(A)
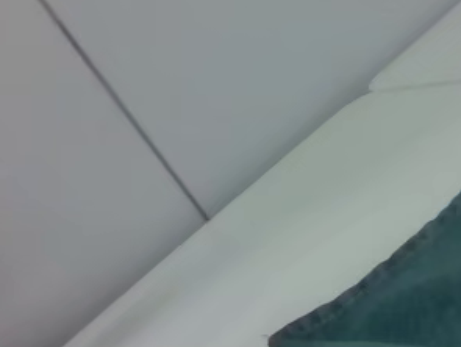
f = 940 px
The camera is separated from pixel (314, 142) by 883 millimetres.
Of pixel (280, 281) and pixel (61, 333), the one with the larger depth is pixel (61, 333).
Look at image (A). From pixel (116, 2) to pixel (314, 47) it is 200 millimetres.
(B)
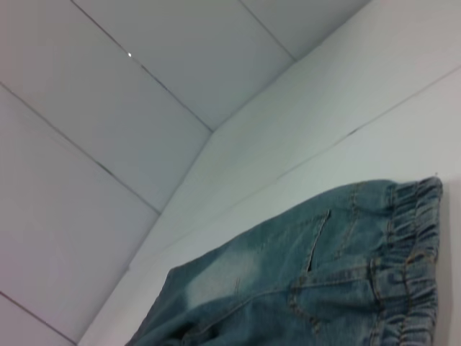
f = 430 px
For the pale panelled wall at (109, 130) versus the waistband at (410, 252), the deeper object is the pale panelled wall.
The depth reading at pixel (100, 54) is 1292 millimetres.
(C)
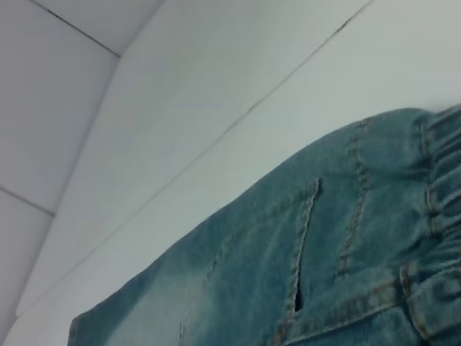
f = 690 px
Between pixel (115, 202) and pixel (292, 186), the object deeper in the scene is pixel (115, 202).
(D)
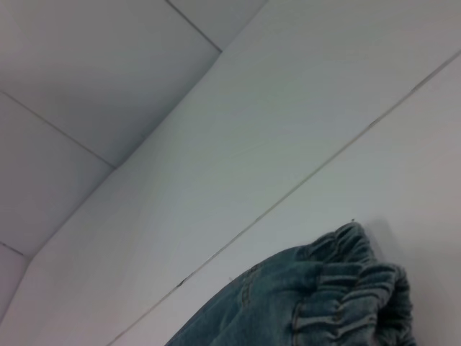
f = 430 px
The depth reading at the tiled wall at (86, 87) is 947 millimetres.
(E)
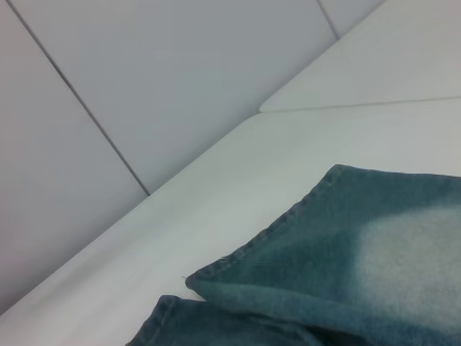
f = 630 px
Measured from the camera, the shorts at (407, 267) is 409 millimetres away.
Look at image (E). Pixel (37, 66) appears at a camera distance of 807 millimetres.
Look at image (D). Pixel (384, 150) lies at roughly 344 millimetres from the camera.
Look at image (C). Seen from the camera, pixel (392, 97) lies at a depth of 403 millimetres.
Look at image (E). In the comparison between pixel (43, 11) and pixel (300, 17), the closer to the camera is pixel (43, 11).
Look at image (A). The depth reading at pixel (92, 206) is 865 millimetres.
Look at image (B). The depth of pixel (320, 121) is 731 millimetres.
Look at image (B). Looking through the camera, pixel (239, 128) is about 1192 millimetres away.
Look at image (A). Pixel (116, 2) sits 860 millimetres from the camera.
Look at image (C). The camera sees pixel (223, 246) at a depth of 476 millimetres.
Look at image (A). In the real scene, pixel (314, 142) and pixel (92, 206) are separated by 212 millimetres, point to point.
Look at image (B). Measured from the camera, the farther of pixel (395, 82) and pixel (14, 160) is pixel (14, 160).
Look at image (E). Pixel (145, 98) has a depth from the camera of 872 millimetres.
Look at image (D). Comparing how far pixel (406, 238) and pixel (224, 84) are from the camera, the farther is pixel (224, 84).
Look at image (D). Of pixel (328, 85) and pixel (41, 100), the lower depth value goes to pixel (328, 85).
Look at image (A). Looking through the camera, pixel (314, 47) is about 929 millimetres away.
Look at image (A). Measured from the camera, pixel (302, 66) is 925 millimetres away.
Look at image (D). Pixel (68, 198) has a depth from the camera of 1108 millimetres.
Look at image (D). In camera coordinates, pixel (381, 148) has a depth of 349 millimetres.
